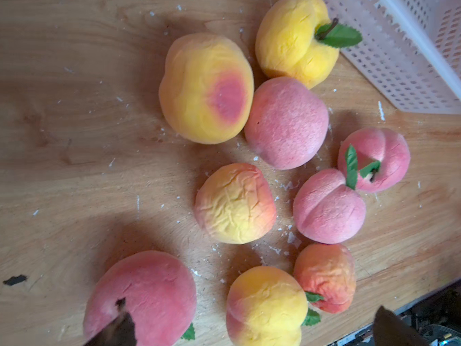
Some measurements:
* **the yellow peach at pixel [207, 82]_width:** 0.069 m
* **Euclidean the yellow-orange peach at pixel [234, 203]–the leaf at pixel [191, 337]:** 0.123 m
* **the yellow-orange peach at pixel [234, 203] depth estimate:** 0.182 m
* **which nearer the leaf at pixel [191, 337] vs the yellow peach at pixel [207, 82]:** The yellow peach
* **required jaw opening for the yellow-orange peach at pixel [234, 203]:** 0.068 m
